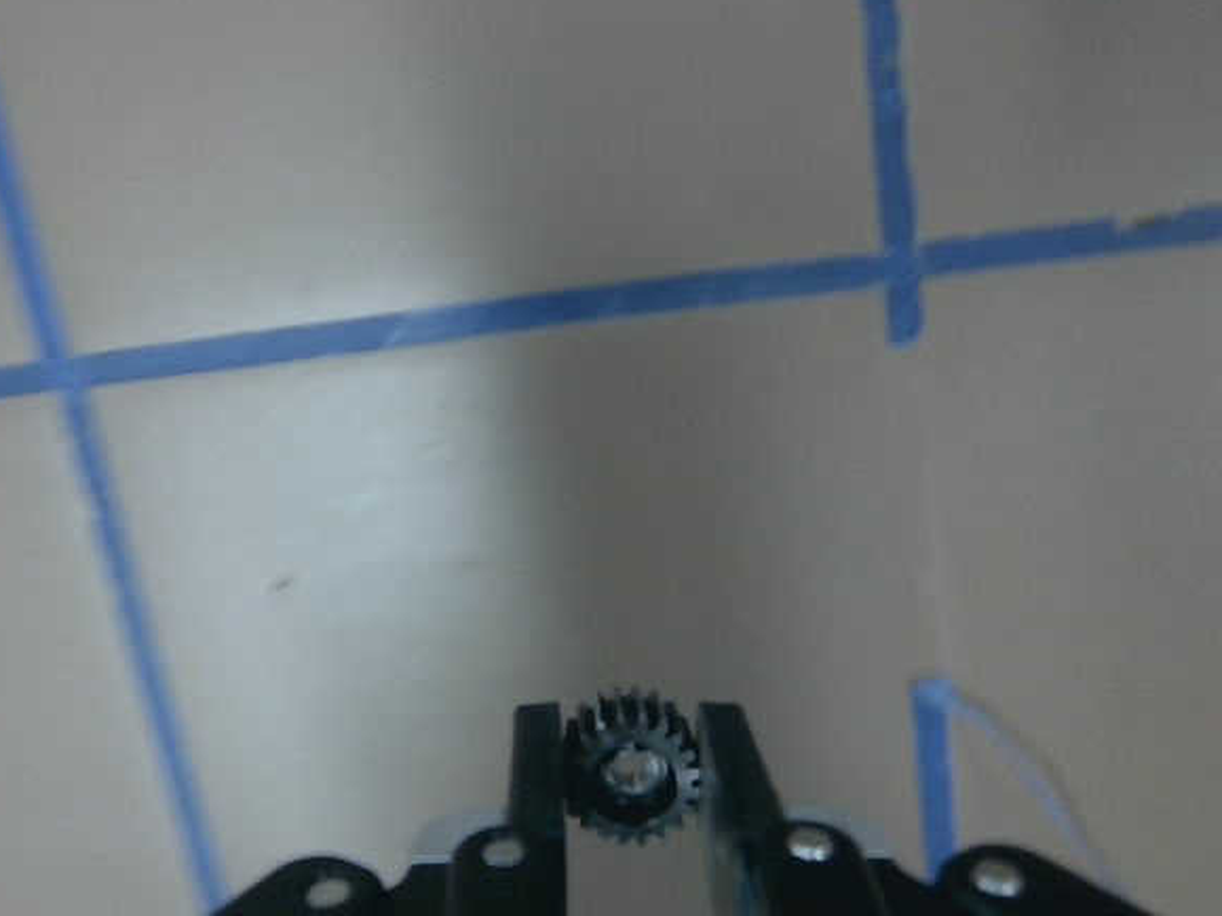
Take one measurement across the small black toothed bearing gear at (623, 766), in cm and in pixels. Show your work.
True size: about 1.9 cm
Endpoints: (566, 766), (697, 766)
Apparent size = 697 - 566 = 131 px
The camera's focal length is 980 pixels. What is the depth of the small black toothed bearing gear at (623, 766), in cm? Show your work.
Depth = focal length * true size / apparent size = 980 * 1.9 / 131 = 14.2 cm
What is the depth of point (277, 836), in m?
0.327
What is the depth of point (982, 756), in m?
0.296
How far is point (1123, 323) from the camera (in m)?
0.261
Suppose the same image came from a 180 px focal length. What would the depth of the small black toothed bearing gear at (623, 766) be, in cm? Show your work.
Depth = focal length * true size / apparent size = 180 * 1.9 / 131 = 2.6 cm
